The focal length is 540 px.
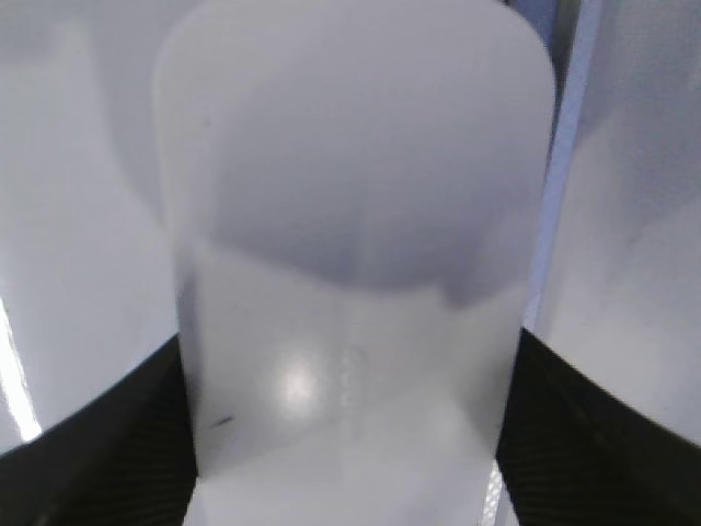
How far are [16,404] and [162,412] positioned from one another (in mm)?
87

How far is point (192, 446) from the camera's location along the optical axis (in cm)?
9.8

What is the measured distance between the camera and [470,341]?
0.092 metres

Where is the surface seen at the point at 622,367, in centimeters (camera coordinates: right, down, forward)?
(8.0, 3.7, 16.1)

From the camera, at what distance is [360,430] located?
0.318ft

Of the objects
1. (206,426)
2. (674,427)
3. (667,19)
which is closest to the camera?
(206,426)

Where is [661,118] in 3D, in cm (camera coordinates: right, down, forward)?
(7.2, -2.9, 12.6)

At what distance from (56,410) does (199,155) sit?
0.109 m

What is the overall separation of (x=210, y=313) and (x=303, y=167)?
0.095ft

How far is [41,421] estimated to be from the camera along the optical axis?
149 mm

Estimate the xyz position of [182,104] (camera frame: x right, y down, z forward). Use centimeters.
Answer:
(-2.3, -1.9, 7.4)

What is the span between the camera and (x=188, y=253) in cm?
8.3

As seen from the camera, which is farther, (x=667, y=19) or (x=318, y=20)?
(x=667, y=19)

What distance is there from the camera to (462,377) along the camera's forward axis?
0.096 meters

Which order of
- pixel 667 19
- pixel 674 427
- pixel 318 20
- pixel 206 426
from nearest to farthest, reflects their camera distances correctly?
1. pixel 318 20
2. pixel 206 426
3. pixel 667 19
4. pixel 674 427

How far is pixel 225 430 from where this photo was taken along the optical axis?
0.096 metres

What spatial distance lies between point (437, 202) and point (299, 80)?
2.6 centimetres

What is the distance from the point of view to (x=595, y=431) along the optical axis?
0.240 feet

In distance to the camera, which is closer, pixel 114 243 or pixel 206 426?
pixel 206 426

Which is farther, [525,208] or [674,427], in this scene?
[674,427]

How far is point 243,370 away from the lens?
9.0 centimetres

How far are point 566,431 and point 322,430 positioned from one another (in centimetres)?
4.1

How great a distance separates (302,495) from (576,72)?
0.343 feet
